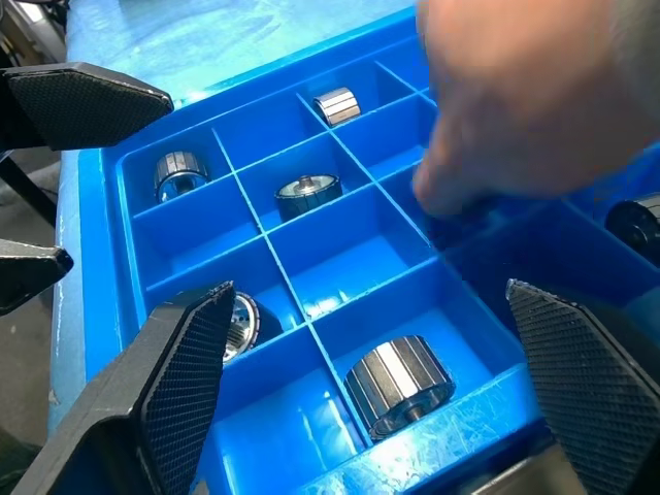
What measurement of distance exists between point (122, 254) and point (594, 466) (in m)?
0.175

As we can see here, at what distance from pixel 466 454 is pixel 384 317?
77 mm

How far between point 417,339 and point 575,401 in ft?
0.239

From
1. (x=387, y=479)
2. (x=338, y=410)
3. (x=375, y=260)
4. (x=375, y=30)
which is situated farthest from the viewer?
(x=375, y=30)

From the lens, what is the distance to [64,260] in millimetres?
104

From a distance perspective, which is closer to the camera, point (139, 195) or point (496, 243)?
point (496, 243)

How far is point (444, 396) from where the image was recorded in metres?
0.142

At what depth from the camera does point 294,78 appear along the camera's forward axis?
245 mm

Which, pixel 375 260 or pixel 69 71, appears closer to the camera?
pixel 69 71

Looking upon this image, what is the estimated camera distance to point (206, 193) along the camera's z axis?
0.701ft

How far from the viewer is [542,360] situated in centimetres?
8.8

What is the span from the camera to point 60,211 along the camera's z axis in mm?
282

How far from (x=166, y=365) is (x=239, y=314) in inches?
4.14

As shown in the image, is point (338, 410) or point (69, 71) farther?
point (338, 410)

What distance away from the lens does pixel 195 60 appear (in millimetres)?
440

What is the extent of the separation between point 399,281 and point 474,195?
0.044 metres

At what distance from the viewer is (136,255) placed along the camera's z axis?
0.182 meters

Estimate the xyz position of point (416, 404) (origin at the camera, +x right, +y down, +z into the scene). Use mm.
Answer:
(31, 53, 136)

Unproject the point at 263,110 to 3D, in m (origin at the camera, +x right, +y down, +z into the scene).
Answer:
(-0.036, -0.082, 0.247)

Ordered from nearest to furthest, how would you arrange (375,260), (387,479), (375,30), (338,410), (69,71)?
(387,479) < (69,71) < (338,410) < (375,260) < (375,30)

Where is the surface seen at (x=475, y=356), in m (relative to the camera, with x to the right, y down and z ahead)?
(0.064, 0.046, 0.168)

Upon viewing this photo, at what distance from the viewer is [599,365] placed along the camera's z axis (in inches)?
2.73

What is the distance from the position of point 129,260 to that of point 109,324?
4.2 cm
